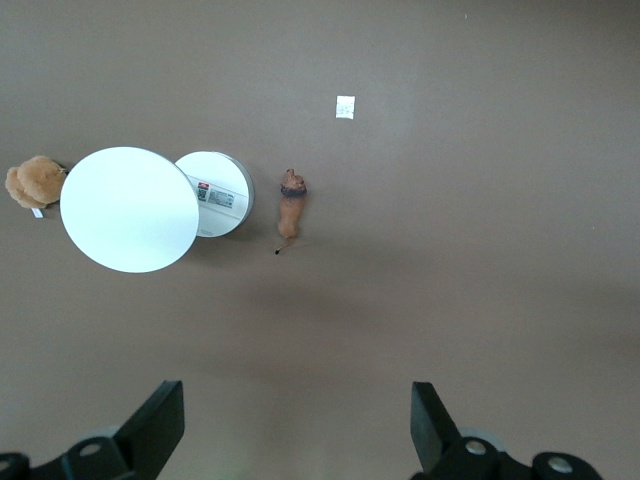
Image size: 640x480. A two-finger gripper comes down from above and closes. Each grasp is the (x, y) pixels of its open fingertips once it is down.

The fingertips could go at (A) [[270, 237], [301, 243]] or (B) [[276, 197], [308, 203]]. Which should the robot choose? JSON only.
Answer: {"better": "B", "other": "slips"}

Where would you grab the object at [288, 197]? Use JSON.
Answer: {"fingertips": [[273, 202], [310, 207]]}

